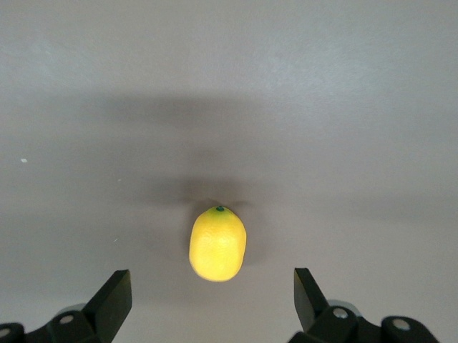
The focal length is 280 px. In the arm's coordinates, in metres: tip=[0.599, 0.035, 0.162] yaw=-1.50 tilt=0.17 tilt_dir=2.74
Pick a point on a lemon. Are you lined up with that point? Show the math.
Lemon: pixel (218, 236)
Going straight down, the gripper lands at: (230, 187)
Offset right in the picture ≈ -0.008 m
Offset up in the picture ≈ -0.031 m
Picture right, in the arm's axes = (cos(yaw), sin(yaw)) = (cos(-1.50), sin(-1.50)) = (0.071, -0.997)
Picture up, in the arm's axes = (-sin(yaw), cos(yaw)) = (0.997, 0.071)
Move = offset right · picture right + offset up · picture up = -0.008 · (0.071, -0.997) + (-0.031) · (0.997, 0.071) = (-0.031, 0.006) m
Goal = tip + move = (0.599, 0.035) + (-0.031, 0.006) = (0.568, 0.041) m
Length of the move = √((-0.031)² + 0.006²) = 0.032 m
Lined up (within 0.02 m)? 0.032 ≥ 0.02, so no
